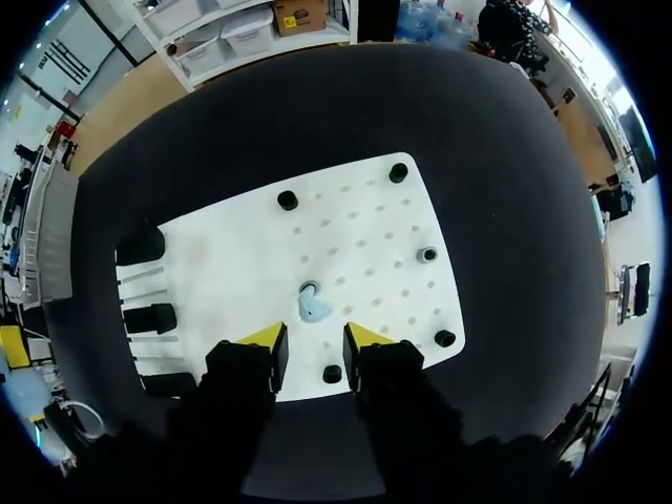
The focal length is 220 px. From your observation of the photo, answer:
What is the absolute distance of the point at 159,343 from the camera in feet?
0.470

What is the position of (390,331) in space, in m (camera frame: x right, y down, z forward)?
(0.045, 0.057, 0.135)

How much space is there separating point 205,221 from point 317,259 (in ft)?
0.306

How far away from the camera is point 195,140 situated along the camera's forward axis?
17.8 centimetres

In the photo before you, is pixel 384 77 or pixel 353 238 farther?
pixel 384 77

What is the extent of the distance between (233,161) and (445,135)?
18.9 cm

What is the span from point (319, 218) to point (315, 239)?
1.5 cm

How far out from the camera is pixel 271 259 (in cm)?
14.8

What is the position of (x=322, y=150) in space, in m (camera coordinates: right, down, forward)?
(0.000, -0.075, 0.165)

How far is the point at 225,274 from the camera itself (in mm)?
148

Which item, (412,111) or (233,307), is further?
(412,111)

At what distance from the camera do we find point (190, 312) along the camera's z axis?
0.477 feet

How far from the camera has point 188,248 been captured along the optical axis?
0.153 meters

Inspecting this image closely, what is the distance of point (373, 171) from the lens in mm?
153

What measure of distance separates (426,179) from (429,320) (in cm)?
10.6

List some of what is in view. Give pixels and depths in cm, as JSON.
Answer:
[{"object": "board", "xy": [368, 232], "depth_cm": 14.6}, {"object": "small pale blue earbud", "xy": [312, 307], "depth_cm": 14.0}]

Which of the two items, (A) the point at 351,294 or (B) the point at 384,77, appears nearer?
(A) the point at 351,294

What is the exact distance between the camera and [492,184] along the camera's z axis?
150mm
